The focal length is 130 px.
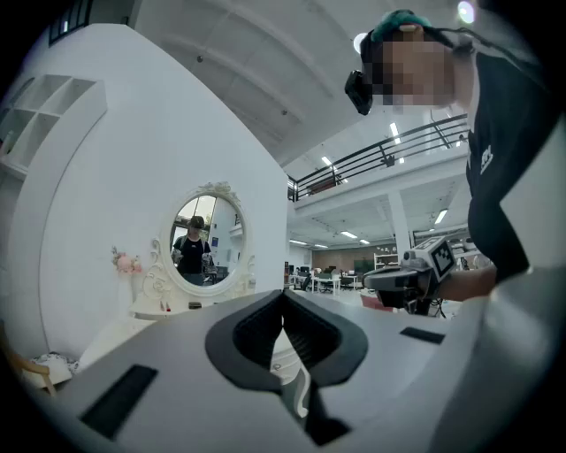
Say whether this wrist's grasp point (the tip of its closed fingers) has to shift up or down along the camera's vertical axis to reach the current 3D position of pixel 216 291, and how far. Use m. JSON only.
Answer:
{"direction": "down", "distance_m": 0.331}

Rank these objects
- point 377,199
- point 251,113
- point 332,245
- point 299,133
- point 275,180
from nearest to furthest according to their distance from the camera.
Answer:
point 275,180 < point 377,199 < point 251,113 < point 299,133 < point 332,245

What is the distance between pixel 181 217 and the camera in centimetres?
67.7

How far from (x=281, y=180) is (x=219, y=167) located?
2.120 feet

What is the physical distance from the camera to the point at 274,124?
163.30 inches

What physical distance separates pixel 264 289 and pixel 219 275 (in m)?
0.372

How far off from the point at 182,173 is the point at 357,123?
5.267 meters

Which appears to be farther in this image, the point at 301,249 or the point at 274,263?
the point at 301,249

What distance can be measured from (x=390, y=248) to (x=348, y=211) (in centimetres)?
319.8

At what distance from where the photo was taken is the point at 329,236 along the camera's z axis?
5.064m

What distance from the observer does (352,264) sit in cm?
522.1

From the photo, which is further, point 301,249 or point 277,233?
point 301,249

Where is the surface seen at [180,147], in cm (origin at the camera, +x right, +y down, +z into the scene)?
(-66.7, -52.3, 68.5)

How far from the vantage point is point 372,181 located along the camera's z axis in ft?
7.396

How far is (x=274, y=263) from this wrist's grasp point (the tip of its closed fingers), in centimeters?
100.9

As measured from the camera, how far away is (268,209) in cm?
113.6

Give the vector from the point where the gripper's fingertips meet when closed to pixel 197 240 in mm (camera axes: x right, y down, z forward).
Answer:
(-513, 32, 617)

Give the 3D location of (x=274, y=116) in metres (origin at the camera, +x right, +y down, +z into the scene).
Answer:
(-0.238, -3.768, 3.821)

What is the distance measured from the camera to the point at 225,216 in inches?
34.44

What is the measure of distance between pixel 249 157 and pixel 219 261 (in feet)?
2.903

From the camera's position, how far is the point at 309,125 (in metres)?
3.891

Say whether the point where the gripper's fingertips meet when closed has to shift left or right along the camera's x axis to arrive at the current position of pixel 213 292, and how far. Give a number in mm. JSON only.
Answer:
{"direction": "left", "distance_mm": 402}

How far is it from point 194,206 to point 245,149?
68.8 centimetres

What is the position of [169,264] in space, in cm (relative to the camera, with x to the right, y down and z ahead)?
(-58.1, 20.2, 55.8)

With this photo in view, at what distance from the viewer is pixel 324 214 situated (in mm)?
3600

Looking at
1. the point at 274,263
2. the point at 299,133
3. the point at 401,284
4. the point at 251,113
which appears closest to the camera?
the point at 401,284
